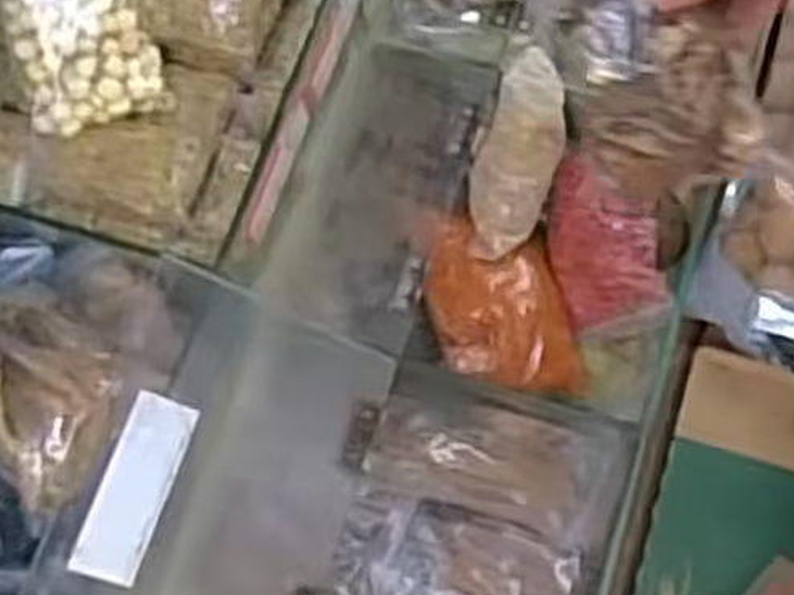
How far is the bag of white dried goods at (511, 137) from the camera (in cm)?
80.6
